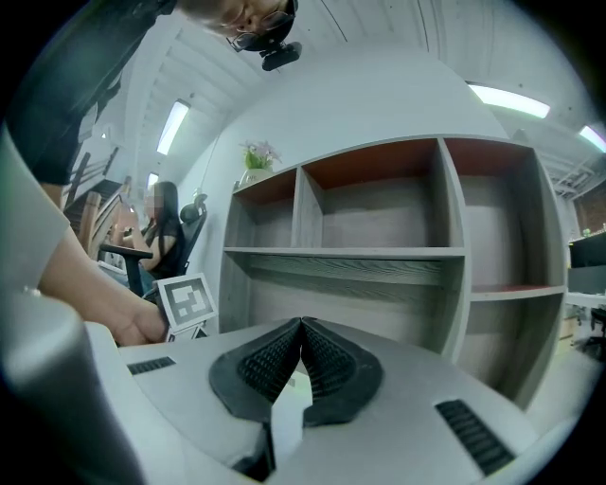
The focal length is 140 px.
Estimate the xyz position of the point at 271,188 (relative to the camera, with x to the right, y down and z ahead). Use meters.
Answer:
(-0.107, -0.187, 0.454)

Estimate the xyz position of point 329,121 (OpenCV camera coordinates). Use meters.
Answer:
(0.112, -0.514, 0.483)

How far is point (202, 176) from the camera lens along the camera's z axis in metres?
1.316

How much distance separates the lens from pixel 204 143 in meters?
1.759

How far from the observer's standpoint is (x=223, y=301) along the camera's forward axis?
0.454 meters

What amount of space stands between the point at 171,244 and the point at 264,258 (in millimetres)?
540

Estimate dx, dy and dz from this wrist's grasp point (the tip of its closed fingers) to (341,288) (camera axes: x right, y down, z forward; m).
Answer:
(0.105, 0.060, 0.246)

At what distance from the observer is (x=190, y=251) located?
68.0 centimetres

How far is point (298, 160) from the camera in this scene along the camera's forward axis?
0.529 m

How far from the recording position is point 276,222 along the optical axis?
527 mm

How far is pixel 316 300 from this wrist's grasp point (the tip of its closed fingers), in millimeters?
301

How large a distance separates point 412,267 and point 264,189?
1.577 feet

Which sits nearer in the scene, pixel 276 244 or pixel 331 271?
pixel 331 271

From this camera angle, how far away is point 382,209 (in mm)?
334

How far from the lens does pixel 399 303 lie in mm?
274

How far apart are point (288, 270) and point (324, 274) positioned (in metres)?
0.125

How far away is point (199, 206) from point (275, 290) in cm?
78.3

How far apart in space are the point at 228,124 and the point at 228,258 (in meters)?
1.777

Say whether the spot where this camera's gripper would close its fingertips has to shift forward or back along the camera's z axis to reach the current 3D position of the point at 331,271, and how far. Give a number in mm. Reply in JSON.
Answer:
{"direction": "forward", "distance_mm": 263}

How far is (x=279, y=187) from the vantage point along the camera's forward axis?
43.9 centimetres

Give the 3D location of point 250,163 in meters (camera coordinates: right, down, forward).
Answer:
(-0.192, -0.296, 0.461)

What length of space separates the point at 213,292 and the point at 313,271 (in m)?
0.681

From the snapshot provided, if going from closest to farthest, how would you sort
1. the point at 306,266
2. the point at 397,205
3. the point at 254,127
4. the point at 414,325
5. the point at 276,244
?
the point at 414,325 < the point at 397,205 < the point at 306,266 < the point at 276,244 < the point at 254,127

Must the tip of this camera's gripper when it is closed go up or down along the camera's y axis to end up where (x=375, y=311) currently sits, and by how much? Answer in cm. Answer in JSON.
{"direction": "down", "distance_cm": 10.4}

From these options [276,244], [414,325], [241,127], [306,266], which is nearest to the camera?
[414,325]

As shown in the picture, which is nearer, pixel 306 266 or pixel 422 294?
pixel 422 294

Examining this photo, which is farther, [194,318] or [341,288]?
[341,288]
